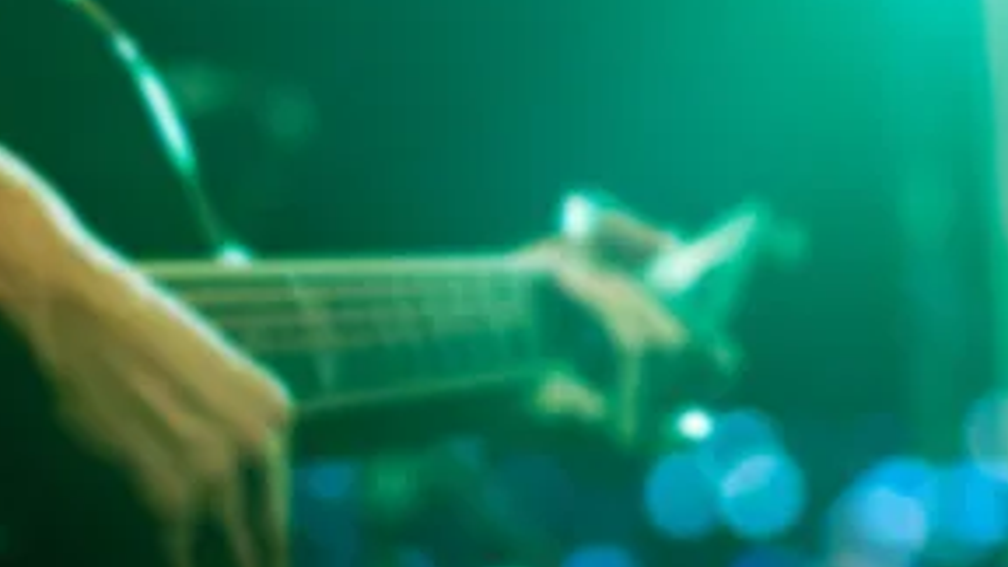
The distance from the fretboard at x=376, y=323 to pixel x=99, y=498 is 39.5 centimetres.
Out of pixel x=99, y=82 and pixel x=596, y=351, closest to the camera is pixel x=99, y=82.
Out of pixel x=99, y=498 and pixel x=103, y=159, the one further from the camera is pixel x=103, y=159.
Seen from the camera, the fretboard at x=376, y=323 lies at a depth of 126.3 centimetres.
